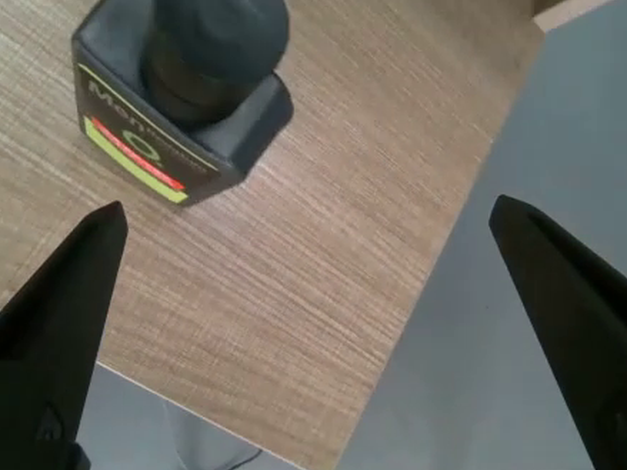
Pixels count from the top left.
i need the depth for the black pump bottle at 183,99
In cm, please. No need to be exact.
11 cm.
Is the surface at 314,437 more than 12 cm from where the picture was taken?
Yes.
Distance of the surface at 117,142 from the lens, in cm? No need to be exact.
16 cm.
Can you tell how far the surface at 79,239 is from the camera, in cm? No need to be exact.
9 cm.
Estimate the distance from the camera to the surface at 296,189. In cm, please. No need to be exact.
25 cm.
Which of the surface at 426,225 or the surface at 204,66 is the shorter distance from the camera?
The surface at 204,66.
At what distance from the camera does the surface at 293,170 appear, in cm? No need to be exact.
25 cm.
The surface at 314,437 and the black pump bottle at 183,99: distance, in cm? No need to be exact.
20 cm.
